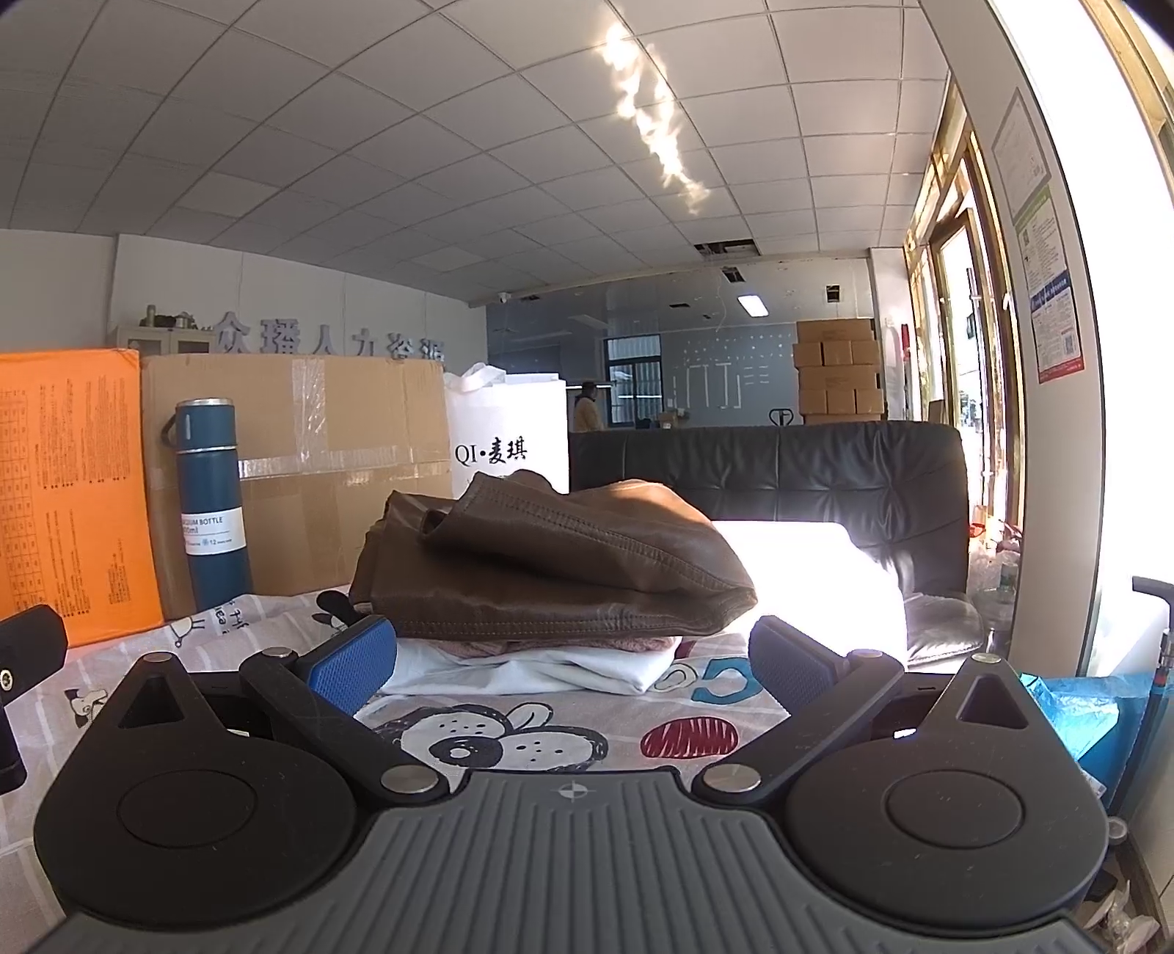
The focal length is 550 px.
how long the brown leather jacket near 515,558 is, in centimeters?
23.7
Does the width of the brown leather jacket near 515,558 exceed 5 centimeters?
yep
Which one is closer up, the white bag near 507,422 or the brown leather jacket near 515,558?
brown leather jacket
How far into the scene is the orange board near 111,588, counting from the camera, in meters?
0.389
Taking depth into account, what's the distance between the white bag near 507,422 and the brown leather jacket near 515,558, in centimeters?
55.2
